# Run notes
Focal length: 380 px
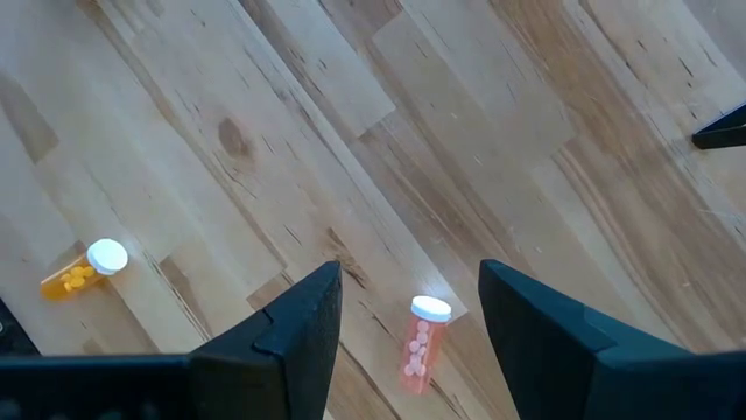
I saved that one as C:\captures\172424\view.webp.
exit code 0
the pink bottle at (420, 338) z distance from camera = 266 mm.
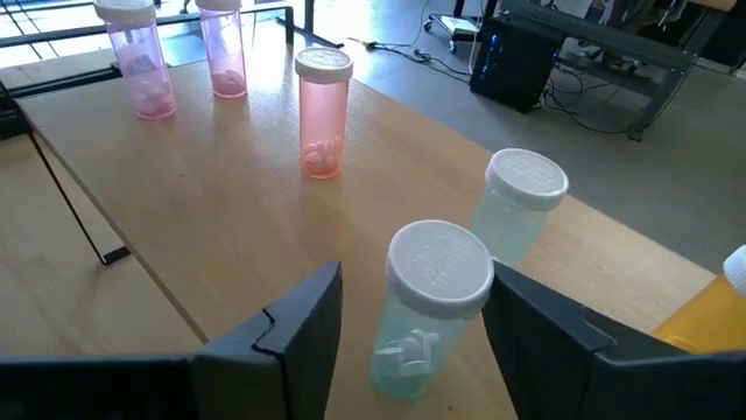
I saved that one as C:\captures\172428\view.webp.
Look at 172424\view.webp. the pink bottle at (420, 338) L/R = Right.
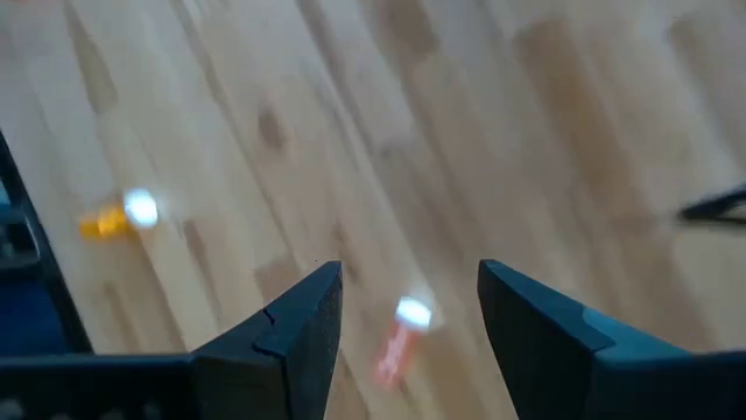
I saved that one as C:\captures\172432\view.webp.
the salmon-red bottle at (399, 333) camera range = 297 mm.
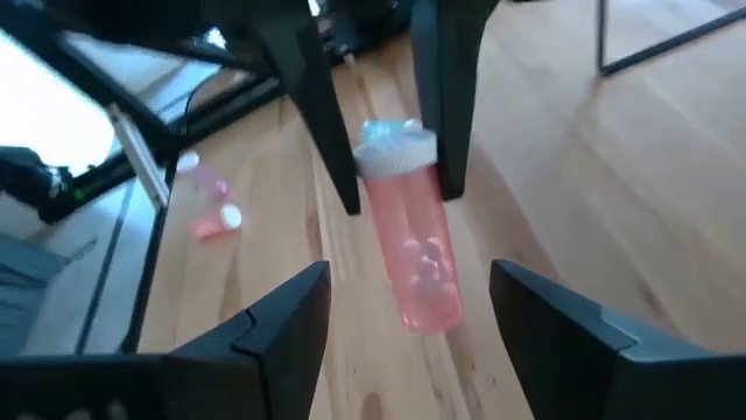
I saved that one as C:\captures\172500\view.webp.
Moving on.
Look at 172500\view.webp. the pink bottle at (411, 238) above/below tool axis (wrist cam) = Up by 7 mm.
